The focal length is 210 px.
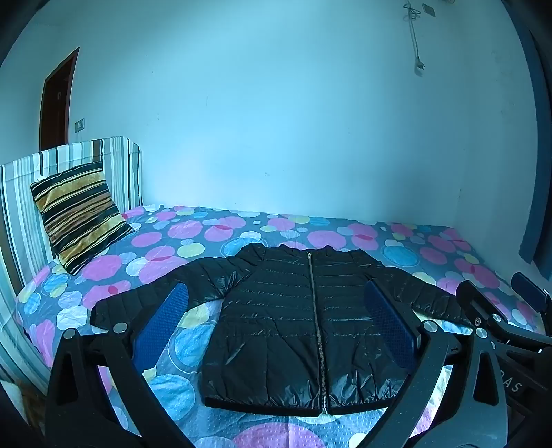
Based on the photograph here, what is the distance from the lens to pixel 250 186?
104.0 centimetres

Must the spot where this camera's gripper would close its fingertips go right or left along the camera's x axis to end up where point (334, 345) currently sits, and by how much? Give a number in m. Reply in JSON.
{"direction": "right", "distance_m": 0.106}

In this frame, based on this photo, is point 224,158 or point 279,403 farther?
point 224,158

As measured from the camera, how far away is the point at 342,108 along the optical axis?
0.848 m

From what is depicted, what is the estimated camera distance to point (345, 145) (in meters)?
0.910

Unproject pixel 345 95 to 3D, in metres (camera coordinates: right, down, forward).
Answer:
(0.321, -0.585, 0.822)

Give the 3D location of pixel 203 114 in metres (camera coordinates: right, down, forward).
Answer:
(-0.368, -0.543, 0.929)

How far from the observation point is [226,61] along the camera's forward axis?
2.673ft

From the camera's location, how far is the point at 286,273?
22.99 inches

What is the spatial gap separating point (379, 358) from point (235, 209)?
37.22 inches

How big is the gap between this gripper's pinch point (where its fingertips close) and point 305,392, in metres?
0.255

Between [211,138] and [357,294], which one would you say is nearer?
[357,294]

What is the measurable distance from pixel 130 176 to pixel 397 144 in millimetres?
1435

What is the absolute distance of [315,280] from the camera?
0.566 meters

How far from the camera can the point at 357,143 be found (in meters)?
0.898

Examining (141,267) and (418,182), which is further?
(418,182)

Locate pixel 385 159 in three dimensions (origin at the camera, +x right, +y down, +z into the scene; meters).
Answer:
(0.532, -0.304, 0.903)

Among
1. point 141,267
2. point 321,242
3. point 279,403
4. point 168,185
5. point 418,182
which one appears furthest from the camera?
point 168,185

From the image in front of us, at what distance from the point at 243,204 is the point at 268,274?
1.895 ft

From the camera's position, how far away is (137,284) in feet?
1.654

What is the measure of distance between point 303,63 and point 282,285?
94.7 cm

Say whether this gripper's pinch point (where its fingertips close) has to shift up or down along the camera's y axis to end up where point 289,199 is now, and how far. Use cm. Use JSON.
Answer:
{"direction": "up", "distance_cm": 14.9}

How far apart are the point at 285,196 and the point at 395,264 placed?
1.976 feet

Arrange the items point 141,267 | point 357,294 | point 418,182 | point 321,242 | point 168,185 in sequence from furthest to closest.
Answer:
point 168,185
point 418,182
point 321,242
point 141,267
point 357,294

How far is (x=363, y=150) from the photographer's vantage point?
0.906m

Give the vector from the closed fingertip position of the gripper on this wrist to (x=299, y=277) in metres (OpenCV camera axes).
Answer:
(0.065, 0.118, 0.442)

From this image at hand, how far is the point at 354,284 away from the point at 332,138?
0.670m
